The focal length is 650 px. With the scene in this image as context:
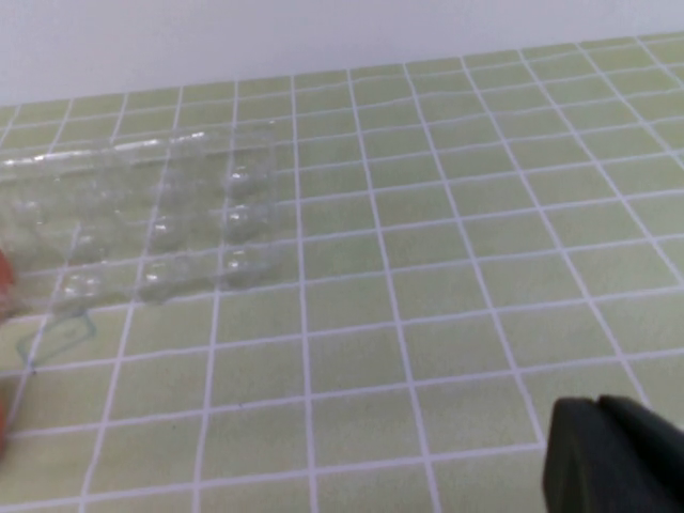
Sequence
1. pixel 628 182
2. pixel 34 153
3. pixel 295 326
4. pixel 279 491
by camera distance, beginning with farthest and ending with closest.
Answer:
pixel 34 153, pixel 628 182, pixel 295 326, pixel 279 491

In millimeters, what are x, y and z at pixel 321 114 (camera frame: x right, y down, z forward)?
(-15, -122, 506)

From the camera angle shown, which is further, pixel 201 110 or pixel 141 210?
pixel 201 110

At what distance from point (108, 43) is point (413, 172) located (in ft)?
0.965

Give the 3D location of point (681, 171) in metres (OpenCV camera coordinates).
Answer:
(0.215, -0.062, 0.413)

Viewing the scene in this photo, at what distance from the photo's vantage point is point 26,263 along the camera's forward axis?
15.50 inches

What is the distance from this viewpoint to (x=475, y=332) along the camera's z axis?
12.81 inches

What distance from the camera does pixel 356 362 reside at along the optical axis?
0.318 meters

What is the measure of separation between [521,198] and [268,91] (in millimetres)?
245

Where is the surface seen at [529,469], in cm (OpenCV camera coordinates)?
(7.8, 8.2, 26.8)

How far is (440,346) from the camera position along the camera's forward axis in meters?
0.321

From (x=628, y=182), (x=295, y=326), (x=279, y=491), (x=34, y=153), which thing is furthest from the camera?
(x=34, y=153)

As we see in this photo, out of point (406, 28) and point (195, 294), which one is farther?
point (406, 28)

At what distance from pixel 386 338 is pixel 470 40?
13.38 inches

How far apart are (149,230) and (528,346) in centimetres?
24.0

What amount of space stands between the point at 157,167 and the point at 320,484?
279mm

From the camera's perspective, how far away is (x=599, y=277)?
1.141 ft

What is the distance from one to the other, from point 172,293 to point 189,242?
0.045 m

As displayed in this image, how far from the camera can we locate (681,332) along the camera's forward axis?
315 mm

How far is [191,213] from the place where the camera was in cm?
42.1

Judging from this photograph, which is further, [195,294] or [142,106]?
[142,106]

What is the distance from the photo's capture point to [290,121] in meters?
0.502

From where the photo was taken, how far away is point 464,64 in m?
0.549
